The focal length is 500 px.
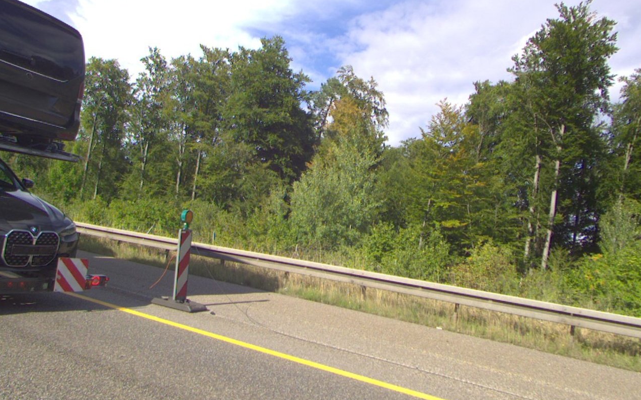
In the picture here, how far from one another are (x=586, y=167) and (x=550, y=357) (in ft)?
179

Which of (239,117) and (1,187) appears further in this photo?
(239,117)

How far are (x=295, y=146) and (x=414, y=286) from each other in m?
53.1

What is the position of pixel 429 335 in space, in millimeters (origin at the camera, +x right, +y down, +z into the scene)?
(1787, 2145, 8184)

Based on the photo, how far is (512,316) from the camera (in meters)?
10.5

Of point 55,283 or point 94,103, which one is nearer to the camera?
point 55,283

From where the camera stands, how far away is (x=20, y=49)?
19.4 feet

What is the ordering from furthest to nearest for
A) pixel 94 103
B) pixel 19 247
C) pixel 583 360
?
pixel 583 360, pixel 94 103, pixel 19 247

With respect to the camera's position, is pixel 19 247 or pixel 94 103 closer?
pixel 19 247

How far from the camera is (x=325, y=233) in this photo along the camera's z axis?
1160 inches

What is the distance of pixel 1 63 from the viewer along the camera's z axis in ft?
18.9

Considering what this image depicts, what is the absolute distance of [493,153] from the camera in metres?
60.2

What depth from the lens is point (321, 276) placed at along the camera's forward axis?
10926 mm

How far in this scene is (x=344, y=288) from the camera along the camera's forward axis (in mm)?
10967

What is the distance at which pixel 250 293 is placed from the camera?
10.1 meters

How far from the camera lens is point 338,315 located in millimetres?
8884

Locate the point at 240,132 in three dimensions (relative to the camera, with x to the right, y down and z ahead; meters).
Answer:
(-9.46, -7.66, 59.20)

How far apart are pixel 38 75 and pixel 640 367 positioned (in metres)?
9.51

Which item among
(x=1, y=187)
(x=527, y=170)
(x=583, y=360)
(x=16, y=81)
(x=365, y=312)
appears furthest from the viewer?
(x=527, y=170)

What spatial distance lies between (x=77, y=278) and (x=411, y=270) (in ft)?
25.9

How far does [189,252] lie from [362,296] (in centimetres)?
427

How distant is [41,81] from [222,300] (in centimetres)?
451

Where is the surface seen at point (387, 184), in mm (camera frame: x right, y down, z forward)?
(7925, -1777, 60304)
